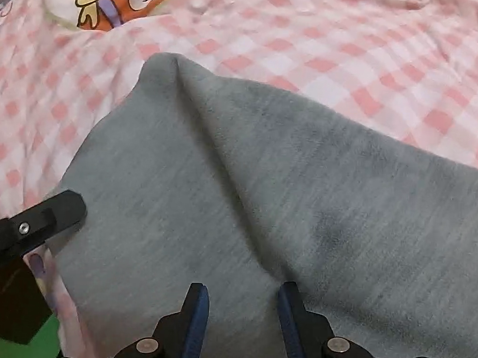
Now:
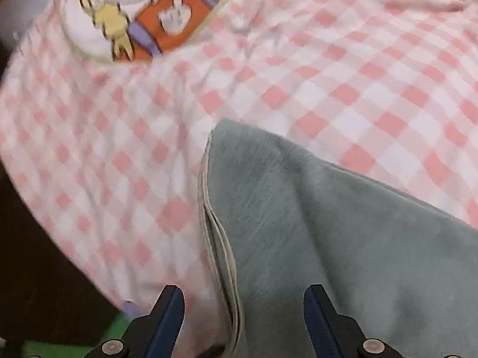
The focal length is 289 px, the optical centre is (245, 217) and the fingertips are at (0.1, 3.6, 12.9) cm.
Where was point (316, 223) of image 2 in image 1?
[212, 131]
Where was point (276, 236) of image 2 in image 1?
[180, 153]
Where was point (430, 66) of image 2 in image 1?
[375, 36]
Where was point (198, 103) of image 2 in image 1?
[137, 52]
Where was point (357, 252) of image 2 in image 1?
[260, 164]
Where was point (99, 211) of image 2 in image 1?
[28, 160]
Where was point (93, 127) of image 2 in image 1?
[44, 84]
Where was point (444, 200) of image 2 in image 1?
[376, 128]
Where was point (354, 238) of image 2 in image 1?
[253, 147]
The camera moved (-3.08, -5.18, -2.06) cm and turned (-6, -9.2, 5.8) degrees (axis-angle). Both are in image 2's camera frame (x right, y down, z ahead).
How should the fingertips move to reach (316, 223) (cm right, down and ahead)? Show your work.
In image 1: (212, 131)
Lens distortion: small
With the camera's turn undone = (212, 131) rotated by (6, 9.2, -5.8) degrees = (248, 99)
Parallax in y = 99 − 223 = -124 px
Pixels from centre = 99 − 217 = -118 px
Depth = (focal length × move down − pixels from centre × move ahead) / parallax = (289 × (-5.18) − (-118) × (-2.06)) / (-124) = (-1497.02 − 243.08) / (-124) = -1740.1 / (-124) = 14.0 cm
Right of the camera = (x − centre x) × depth / focal length = (316 − 245) × 14.0 / 289 = 3.4 cm
Down from the camera = (y − centre y) × depth / focal length = (223 − 217) × 14.0 / 289 = 0.3 cm
From the fingertips = (right, down, depth) − fingertips = (3.4, 0.3, 14.0) − (0.1, 3.6, 12.9) = (3.3, -3.3, 1.1) cm
If I closed now, would that point be between the fingertips? no
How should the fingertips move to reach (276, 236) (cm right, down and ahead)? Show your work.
In image 1: (180, 153)
Lens distortion: small
With the camera's turn undone = (180, 153) rotated by (6, 9.2, -5.8) degrees = (219, 127)
Parallax in y = 127 − 236 = -109 px
Pixels from centre = 127 − 217 = -90 px
Depth = (focal length × move down − pixels from centre × move ahead) / parallax = (289 × (-5.18) − (-90) × (-2.06)) / (-109) = (-1497.02 − 185.4) / (-109) = -1682.42 / (-109) = 15.4 cm
Right of the camera = (x − centre x) × depth / focal length = (276 − 245) × 15.4 / 289 = 1.7 cm
Down from the camera = (y − centre y) × depth / focal length = (236 − 217) × 15.4 / 289 = 1.0 cm
From the fingertips = (right, down, depth) − fingertips = (1.7, 1.0, 15.4) − (0.1, 3.6, 12.9) = (1.6, -2.6, 2.5) cm
If I closed now, would that point be between the fingertips? no
